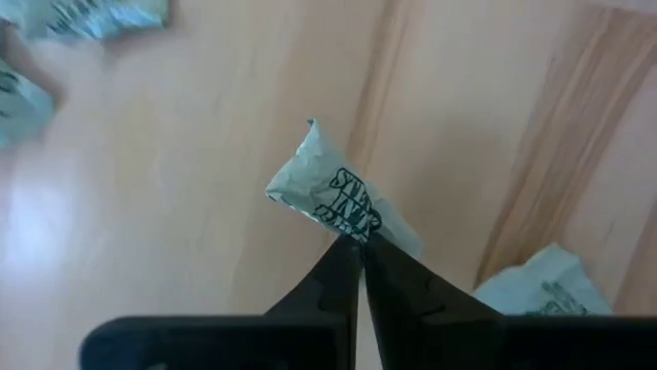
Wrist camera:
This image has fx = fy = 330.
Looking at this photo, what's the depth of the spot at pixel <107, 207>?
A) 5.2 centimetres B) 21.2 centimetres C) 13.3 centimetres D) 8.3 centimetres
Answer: C
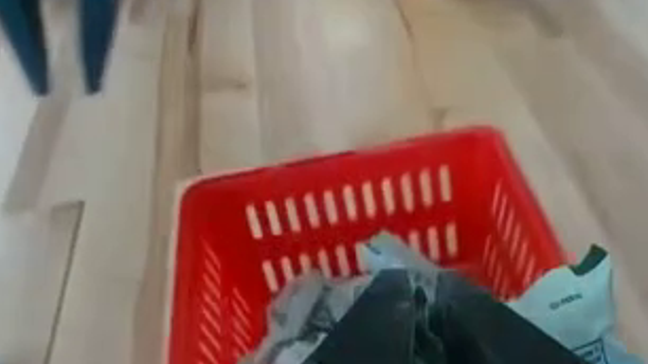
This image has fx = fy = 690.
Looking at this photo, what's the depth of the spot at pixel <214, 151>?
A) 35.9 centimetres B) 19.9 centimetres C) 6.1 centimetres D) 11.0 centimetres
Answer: A
